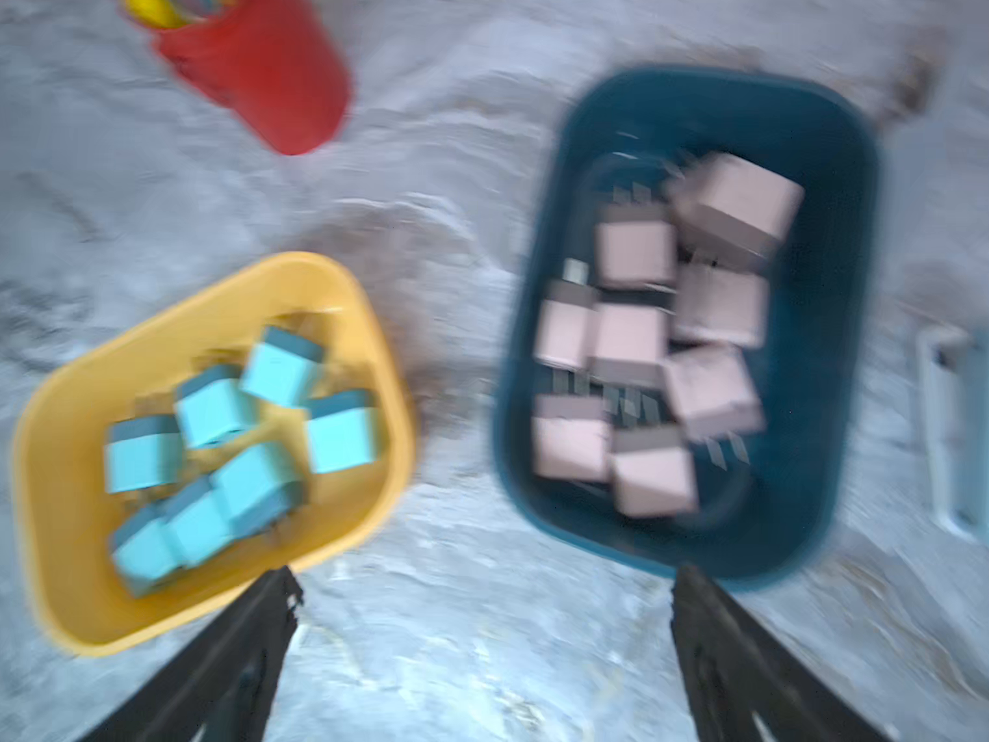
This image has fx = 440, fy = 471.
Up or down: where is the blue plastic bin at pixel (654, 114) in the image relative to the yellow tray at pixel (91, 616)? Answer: up
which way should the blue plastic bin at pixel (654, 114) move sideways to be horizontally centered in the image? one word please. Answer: left
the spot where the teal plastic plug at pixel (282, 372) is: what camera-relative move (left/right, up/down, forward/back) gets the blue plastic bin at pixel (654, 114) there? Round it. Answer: 24 centimetres left, 15 centimetres down, 3 centimetres forward
